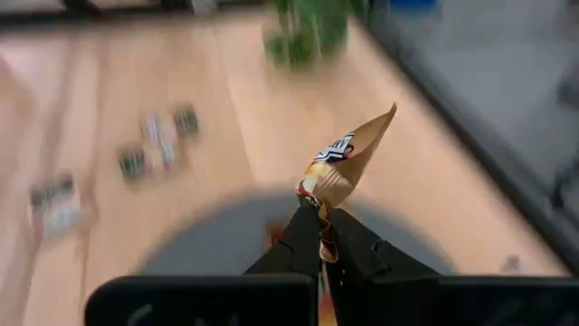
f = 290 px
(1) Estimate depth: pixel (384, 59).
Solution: Approximately 55.1 centimeters
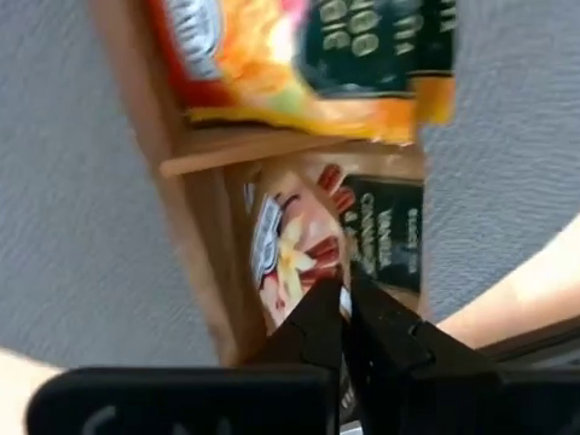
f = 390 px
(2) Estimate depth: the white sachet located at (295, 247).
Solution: Approximately 11.7 centimeters
